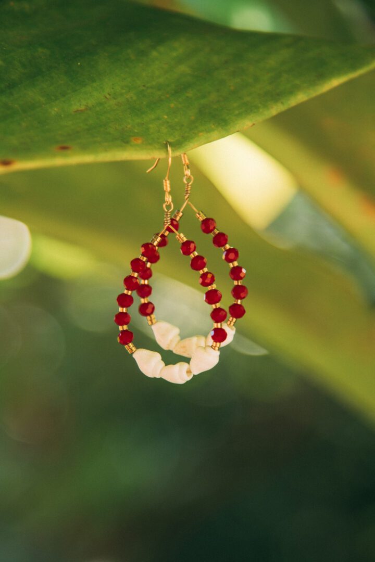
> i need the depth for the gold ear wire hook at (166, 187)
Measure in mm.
219 millimetres
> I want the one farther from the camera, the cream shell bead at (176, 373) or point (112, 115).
the cream shell bead at (176, 373)
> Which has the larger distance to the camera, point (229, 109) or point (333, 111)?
point (333, 111)
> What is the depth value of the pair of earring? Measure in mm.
228 millimetres
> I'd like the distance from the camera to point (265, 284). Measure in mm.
264 millimetres
